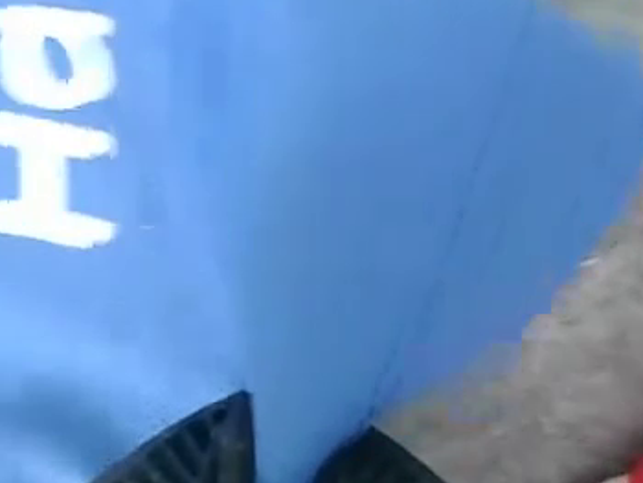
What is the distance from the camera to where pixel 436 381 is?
0.156 m

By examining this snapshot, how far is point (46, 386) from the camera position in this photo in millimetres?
150

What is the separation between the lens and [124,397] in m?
0.147

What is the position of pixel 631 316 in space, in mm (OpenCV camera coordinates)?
(56, 14, 149)

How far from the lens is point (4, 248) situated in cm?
14.2

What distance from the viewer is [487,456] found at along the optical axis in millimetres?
163

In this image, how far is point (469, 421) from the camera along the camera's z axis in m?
0.160

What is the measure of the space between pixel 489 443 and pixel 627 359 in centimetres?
3.1

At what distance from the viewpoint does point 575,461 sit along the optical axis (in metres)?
0.163

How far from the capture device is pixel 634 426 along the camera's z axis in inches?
6.26

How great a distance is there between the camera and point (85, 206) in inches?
5.36

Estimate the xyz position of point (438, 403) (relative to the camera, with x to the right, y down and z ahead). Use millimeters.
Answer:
(23, 31, 159)

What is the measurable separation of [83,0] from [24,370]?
2.62 inches

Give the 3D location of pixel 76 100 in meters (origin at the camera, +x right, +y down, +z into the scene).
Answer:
(-0.037, -0.022, 0.129)
